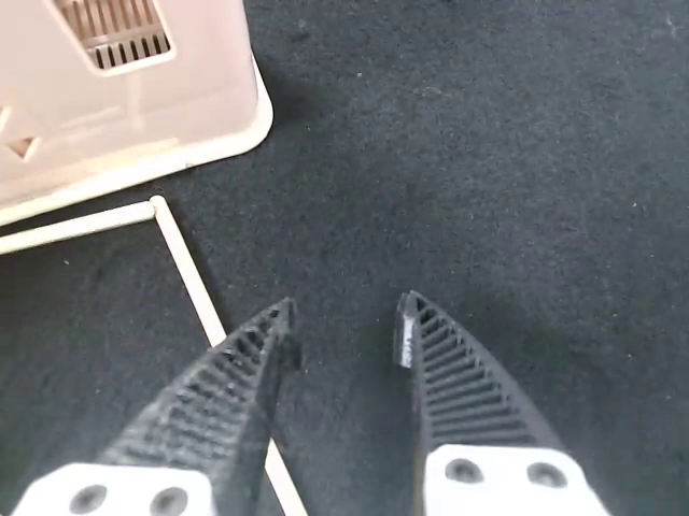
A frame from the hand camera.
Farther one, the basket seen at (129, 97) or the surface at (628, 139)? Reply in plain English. Between the basket seen at (129, 97) and the surface at (628, 139), the more distant from the lens is the surface at (628, 139).
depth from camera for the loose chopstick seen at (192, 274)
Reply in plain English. Along the camera's viewing axis, the loose chopstick seen at (192, 274) is 17.7 centimeters out.
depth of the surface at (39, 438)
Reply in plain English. Relative to the camera, the surface at (39, 438) sits at a depth of 15.8 centimeters.
